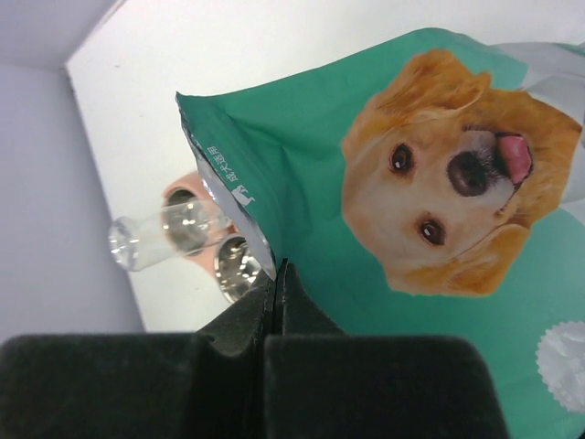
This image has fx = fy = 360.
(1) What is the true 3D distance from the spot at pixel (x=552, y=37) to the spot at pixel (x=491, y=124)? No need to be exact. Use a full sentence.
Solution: A straight line from the spot at pixel (x=552, y=37) to the spot at pixel (x=491, y=124) would be 6 inches long.
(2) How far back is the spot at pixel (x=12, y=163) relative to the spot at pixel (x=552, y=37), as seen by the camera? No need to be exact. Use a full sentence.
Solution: Along the optical axis, the spot at pixel (x=12, y=163) is offset behind the spot at pixel (x=552, y=37) by 17 inches.
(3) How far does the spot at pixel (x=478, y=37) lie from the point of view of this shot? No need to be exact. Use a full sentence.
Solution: The spot at pixel (x=478, y=37) lies at roughly 14 inches from the camera.
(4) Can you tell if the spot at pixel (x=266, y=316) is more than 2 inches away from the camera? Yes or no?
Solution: Yes
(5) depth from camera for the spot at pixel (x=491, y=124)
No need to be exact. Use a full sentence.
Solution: Along the camera's viewing axis, the spot at pixel (x=491, y=124) is 10 inches out.
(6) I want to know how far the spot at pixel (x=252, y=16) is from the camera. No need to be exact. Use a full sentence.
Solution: Seen from the camera, the spot at pixel (x=252, y=16) lies at a depth of 20 inches.
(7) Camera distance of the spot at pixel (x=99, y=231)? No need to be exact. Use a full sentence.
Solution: From where the picture was taken, the spot at pixel (x=99, y=231) is about 34 inches away.
